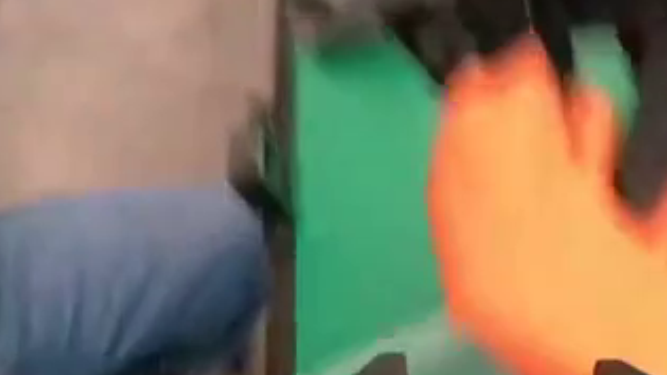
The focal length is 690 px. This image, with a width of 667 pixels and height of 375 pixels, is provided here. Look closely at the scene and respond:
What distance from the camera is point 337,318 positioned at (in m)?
0.438

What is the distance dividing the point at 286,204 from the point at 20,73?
252.0 centimetres

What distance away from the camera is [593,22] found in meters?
0.230

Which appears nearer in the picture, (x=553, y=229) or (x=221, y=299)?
(x=553, y=229)

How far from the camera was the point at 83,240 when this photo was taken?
985 millimetres

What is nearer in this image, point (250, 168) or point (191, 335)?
point (250, 168)

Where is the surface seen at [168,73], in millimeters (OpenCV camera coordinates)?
(-515, -358, 2377)

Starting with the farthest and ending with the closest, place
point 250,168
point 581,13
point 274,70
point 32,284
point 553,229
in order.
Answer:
point 32,284
point 274,70
point 250,168
point 581,13
point 553,229

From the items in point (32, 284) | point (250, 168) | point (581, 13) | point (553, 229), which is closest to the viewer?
point (553, 229)

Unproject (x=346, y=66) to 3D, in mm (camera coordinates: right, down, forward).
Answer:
(13, -96, 578)

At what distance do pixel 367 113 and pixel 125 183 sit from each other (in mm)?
1708

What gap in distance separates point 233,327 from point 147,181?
1105 mm

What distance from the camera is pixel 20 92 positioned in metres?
2.658

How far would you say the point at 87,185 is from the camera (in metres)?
2.187

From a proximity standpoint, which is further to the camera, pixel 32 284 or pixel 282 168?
pixel 32 284

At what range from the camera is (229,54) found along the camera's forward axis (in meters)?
2.314

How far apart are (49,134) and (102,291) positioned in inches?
63.63

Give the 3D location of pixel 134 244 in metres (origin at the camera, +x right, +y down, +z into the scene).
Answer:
(-0.267, 0.081, 0.992)

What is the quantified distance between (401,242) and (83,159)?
1993mm

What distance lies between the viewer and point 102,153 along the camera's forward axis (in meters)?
2.255

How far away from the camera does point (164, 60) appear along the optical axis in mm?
2436

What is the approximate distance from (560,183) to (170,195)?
3.080 feet

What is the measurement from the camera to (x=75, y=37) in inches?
107.52
